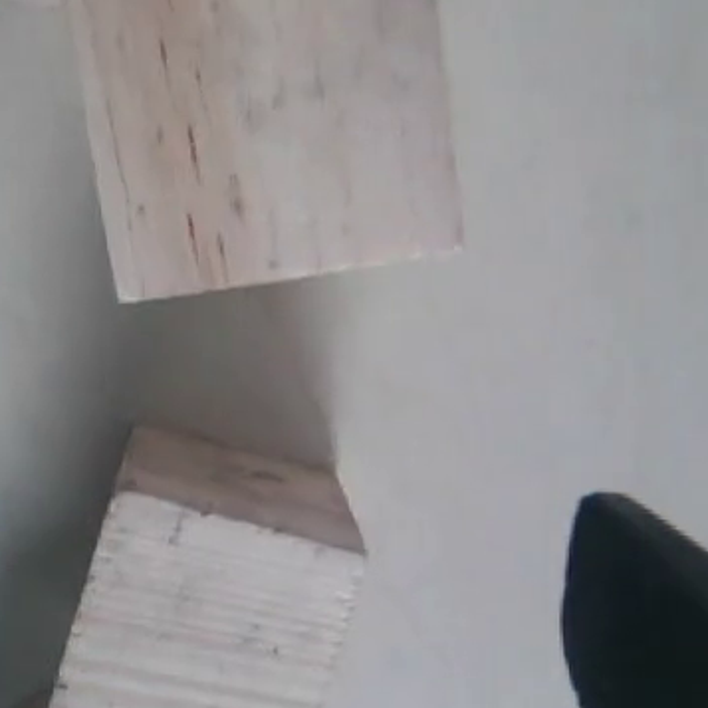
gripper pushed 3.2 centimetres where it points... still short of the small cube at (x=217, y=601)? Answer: Yes.
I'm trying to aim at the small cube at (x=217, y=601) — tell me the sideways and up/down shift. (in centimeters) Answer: Left by 0.7 centimetres, down by 4.7 centimetres.
